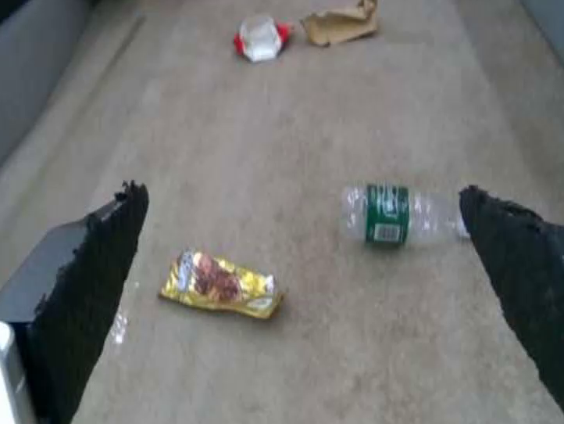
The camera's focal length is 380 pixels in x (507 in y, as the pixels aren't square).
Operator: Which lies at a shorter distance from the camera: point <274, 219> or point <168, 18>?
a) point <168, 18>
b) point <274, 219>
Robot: b) point <274, 219>
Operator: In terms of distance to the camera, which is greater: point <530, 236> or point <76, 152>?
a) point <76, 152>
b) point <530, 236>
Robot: a) point <76, 152>
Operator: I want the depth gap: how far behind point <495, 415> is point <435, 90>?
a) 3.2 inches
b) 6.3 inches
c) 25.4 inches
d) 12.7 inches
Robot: d) 12.7 inches
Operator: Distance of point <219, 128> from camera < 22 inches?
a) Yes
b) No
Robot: b) No
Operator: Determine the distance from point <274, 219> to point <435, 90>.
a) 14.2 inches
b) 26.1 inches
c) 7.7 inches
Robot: a) 14.2 inches
